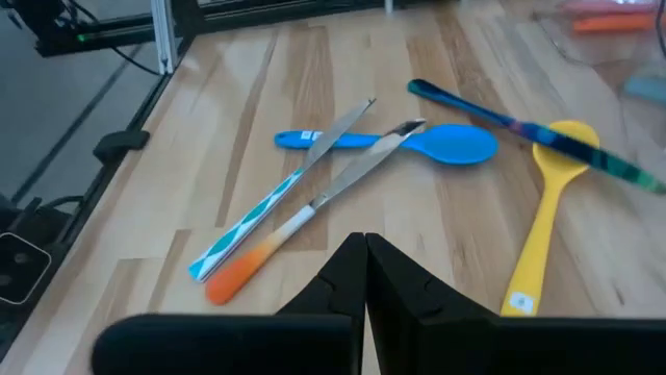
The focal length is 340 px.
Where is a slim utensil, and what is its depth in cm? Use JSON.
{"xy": [232, 276], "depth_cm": 24.9}
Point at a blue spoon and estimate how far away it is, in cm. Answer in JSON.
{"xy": [459, 145], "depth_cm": 28.6}
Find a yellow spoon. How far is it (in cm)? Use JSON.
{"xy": [560, 168], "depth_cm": 25.6}
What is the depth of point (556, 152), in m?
0.265
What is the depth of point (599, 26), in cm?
36.6
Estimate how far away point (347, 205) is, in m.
0.278
